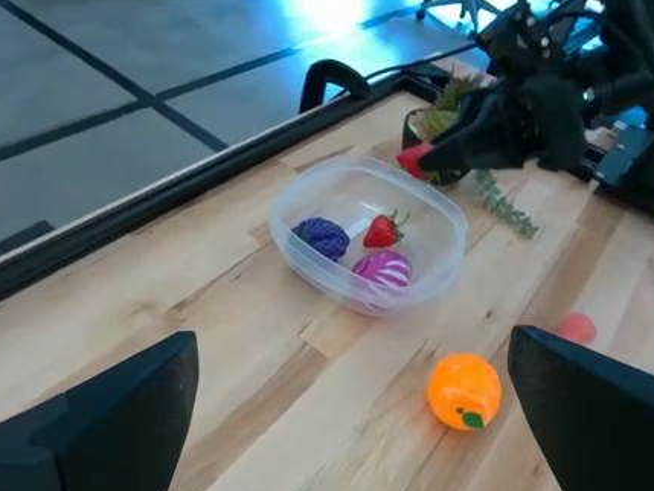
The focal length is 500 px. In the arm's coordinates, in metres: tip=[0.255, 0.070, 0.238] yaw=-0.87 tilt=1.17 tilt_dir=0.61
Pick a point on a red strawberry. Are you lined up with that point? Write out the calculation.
Red strawberry: pixel (386, 231)
Where the gripper would land if lowered straight down: below the picture
Gap right in the picture ≈ 0.109 m
Gap up in the picture ≈ 0.300 m
Picture right, in the arm's axes = (cos(yaw), sin(yaw)) = (cos(-0.87), sin(-0.87)) = (0.645, -0.764)
Picture up, in the arm's axes = (-sin(yaw), cos(yaw)) = (0.764, 0.645)
Move = gap right × picture right + gap up × picture up = 0.109 × (0.645, -0.764) + 0.300 × (0.764, 0.645) = (0.300, 0.110) m
New position = tip + move = (0.255, 0.070) + (0.300, 0.110) = (0.555, 0.180) m
Length of the move = √(0.300² + 0.110²) = 0.320 m
Lined up (within 0.02 m)? 0.320 ≥ 0.02, so no
